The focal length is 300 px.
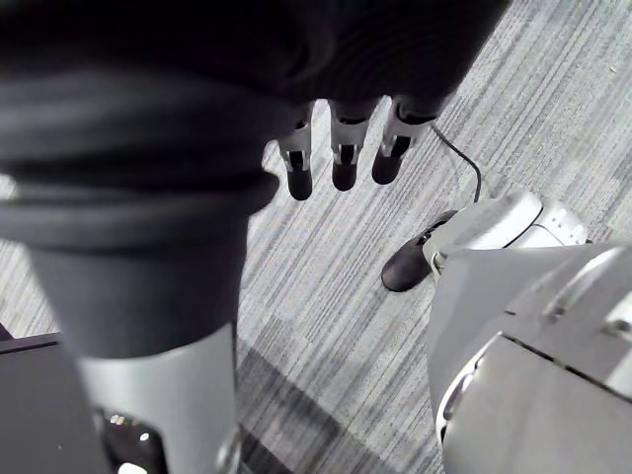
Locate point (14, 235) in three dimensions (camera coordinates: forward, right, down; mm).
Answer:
(47, -46, -2)

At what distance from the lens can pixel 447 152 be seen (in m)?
0.59

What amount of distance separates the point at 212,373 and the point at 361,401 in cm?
61.9

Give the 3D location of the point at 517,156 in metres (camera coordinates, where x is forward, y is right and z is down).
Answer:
(0.548, 0.383, -0.168)

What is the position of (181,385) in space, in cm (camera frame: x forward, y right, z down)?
(6.6, -2.8, 3.0)

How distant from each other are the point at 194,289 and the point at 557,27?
795 mm

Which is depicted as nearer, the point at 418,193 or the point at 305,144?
the point at 305,144

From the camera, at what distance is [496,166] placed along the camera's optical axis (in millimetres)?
558

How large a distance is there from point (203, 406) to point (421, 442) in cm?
64.1

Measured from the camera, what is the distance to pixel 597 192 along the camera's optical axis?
1.665ft

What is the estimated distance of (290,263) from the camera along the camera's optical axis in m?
0.67

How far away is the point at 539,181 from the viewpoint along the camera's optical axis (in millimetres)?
535

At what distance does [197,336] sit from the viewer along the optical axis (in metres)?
0.07

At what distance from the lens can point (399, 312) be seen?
595 millimetres

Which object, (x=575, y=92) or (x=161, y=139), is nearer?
(x=161, y=139)

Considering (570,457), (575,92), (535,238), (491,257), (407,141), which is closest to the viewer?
(570,457)

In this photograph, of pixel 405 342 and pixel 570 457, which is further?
pixel 405 342

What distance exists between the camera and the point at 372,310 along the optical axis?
0.61 m

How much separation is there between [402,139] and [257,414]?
712mm

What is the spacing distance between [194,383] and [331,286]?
0.58 m

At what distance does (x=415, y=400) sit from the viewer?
57.7cm

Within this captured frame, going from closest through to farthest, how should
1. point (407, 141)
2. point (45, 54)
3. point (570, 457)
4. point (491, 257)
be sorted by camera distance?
1. point (45, 54)
2. point (570, 457)
3. point (407, 141)
4. point (491, 257)

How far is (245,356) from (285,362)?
10.2 cm
